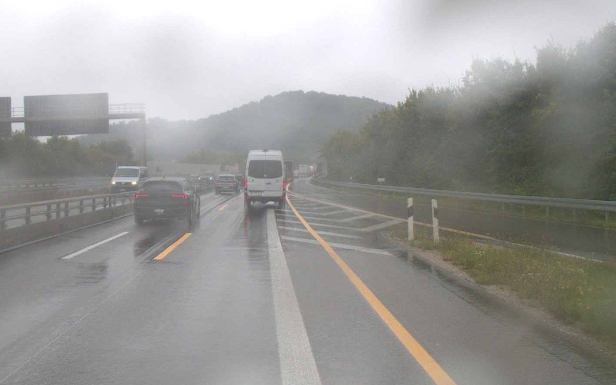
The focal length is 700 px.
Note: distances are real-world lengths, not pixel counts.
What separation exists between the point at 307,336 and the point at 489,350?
170 centimetres

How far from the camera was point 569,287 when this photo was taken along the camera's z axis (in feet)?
28.8

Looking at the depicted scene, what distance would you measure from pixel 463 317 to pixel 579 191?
25.0 meters

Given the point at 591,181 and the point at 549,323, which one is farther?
the point at 591,181

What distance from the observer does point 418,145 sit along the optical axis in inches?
2182

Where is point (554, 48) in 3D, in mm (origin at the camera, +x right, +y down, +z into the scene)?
(12773, -7124, 36815)

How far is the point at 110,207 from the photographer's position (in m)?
22.8

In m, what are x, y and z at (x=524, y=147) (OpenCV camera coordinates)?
(11.31, -2.25, 37.20)

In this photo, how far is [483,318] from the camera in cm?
790

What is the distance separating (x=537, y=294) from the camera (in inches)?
369

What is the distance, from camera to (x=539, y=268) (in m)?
10.6

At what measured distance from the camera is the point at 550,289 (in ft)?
30.0

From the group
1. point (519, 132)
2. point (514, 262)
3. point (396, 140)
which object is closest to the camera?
point (514, 262)

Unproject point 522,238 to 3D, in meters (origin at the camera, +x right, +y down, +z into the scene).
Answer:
(4.24, 0.87, 14.12)

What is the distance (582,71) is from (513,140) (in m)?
7.00

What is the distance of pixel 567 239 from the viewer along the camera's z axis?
13236 mm

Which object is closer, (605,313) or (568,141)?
(605,313)

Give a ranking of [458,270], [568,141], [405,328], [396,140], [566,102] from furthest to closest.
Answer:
[396,140], [566,102], [568,141], [458,270], [405,328]

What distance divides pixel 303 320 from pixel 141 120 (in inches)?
2754

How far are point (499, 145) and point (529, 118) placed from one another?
2.70 metres

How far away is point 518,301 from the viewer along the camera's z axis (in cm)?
916

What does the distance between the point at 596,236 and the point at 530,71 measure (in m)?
13.1

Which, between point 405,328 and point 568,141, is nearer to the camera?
point 405,328
